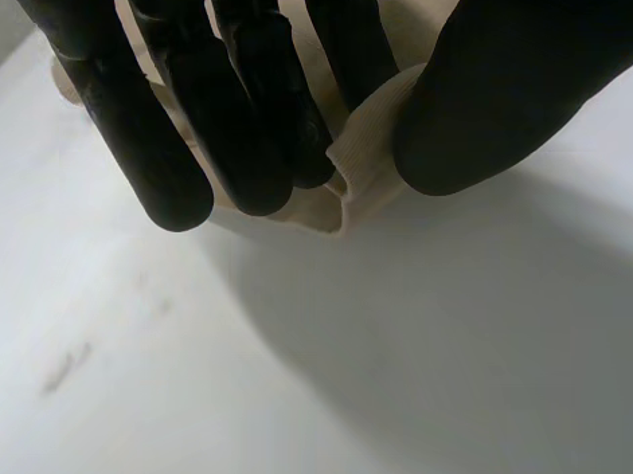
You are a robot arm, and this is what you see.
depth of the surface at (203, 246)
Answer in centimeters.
19.8 cm
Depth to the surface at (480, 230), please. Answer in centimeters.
14.1 cm
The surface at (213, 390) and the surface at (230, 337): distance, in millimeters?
17 mm
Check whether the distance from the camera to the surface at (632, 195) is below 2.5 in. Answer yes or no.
no
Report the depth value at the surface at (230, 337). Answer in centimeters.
16.7 cm
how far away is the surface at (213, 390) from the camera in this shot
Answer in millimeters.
159 mm
